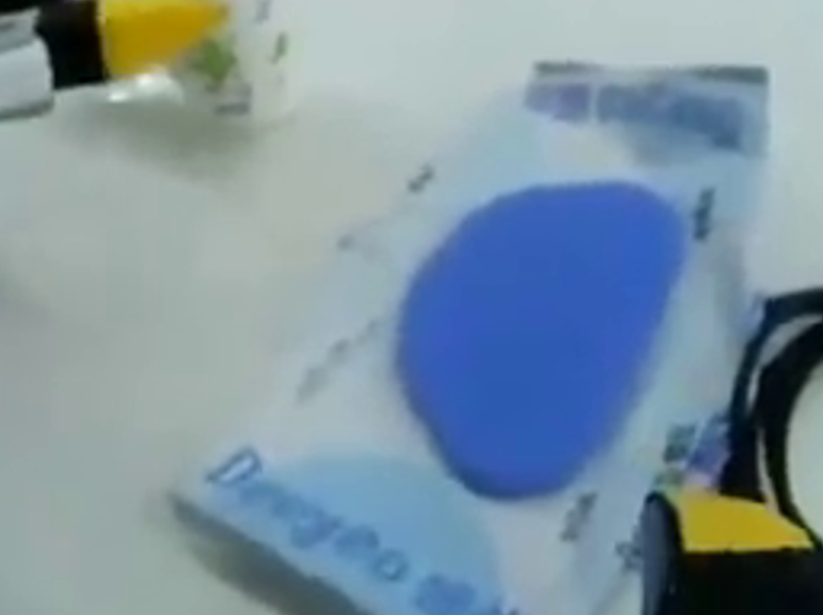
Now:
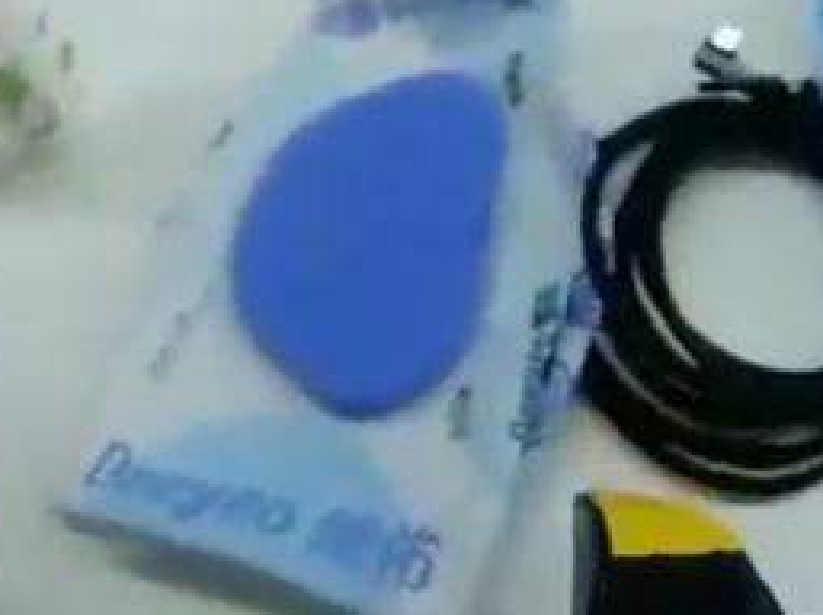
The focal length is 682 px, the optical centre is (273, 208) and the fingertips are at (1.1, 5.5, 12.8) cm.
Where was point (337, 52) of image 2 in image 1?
[543, 133]
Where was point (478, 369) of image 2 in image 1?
[604, 483]
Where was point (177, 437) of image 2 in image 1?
[309, 460]
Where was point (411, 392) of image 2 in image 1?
[538, 485]
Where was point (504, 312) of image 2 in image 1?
[640, 437]
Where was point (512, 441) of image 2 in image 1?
[616, 558]
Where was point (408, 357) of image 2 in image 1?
[543, 451]
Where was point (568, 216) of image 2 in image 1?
[722, 366]
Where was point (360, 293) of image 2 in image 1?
[519, 378]
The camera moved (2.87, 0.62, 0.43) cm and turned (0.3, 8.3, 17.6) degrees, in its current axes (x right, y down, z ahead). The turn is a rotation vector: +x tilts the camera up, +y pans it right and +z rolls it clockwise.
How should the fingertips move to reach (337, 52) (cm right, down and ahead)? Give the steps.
Match in image 1: (543, 133)
Lens distortion: too large to triangulate
Estimated depth ~ 23.9 cm
Right of the camera = (x - centre x) * depth / focal length = (337 - 273) * 23.9 / 682 = 2.2 cm
Down from the camera = (y - centre y) * depth / focal length = (52 - 208) * 23.9 / 682 = -5.5 cm
From the fingertips = (right, down, depth) - fingertips = (2.2, -5.5, 23.9) - (1.1, 5.5, 12.8) = (1.1, -11.0, 11.1) cm
Is that point where the fingertips would close? no
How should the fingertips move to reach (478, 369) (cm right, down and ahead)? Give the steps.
Match in image 1: (604, 483)
Lens distortion: too large to triangulate
Estimated depth ~ 14.8 cm
Right of the camera ~ 4.7 cm
Down from the camera ~ 3.7 cm
From the fingertips = (right, down, depth) - fingertips = (4.7, 3.7, 14.8) - (1.1, 5.5, 12.8) = (3.6, -1.8, 2.0) cm
Is that point where the fingertips would close? no
